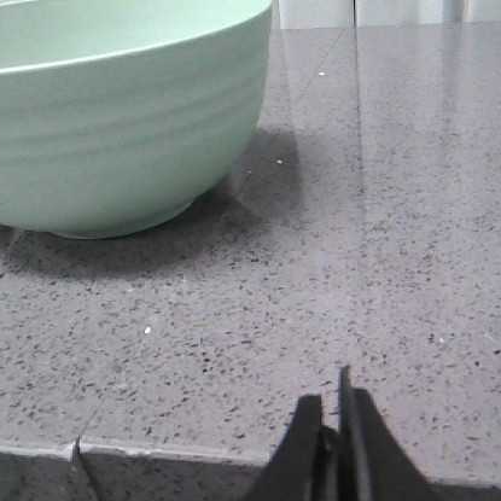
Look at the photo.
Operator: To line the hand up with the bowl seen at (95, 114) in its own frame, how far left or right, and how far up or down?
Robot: The gripper should go 8.9 cm left and 4.9 cm up.
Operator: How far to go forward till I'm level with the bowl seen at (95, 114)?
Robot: 13.1 cm more.
